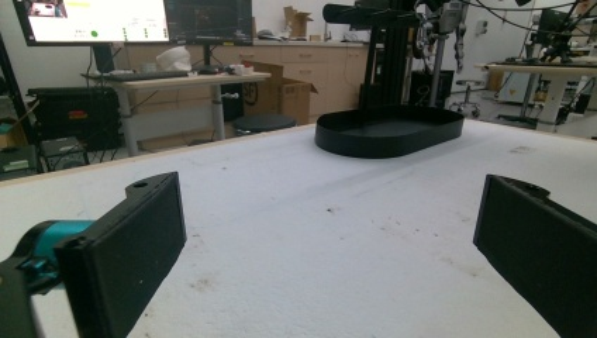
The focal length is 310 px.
distance between the surface at [483, 165] and the surface at [138, 28]:
1.712 m
distance between the surface at [530, 173] and the surface at [210, 189]:
0.368 m
distance between the surface at [485, 271] and the surface at [144, 24]:
1.819 m
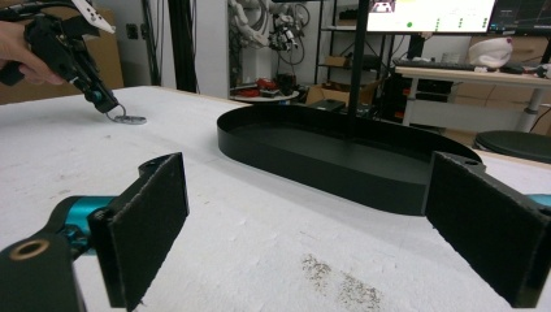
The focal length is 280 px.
distance between the surface at [393, 206] and the surface at [406, 160]:
0.118 m
distance between the surface at [413, 269] and the surface at [82, 159]:
0.335 m
distance between the surface at [238, 186] and the surface at [233, 78]:
3.006 m
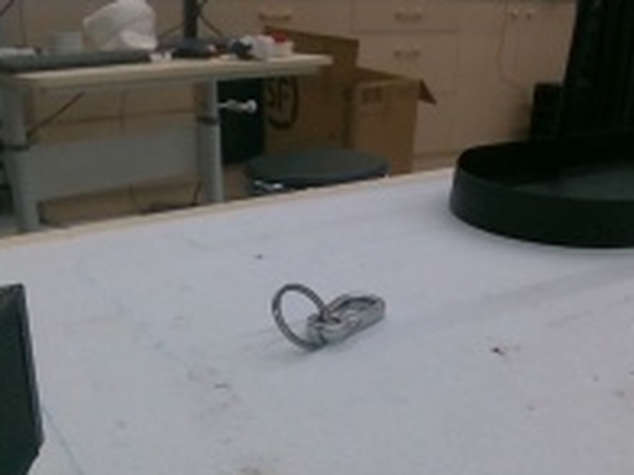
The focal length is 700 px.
distance between the surface at [263, 269] and the surface at [383, 205]:
0.147 m
distance between the surface at [448, 431] and the surface at [522, 59]:
3.456 m
distance between the surface at [263, 192] and the surface at [72, 127]:
1.001 m
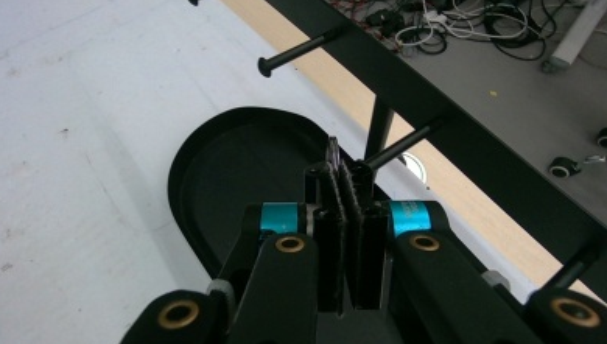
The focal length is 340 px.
distance between the surface at [0, 148] and the surface at [433, 217]:
0.446 m
distance between the surface at [277, 97] and the surface at [2, 273]:
0.306 m
distance between the surface at [589, 189] and the surface at [56, 7]:
1.426 m
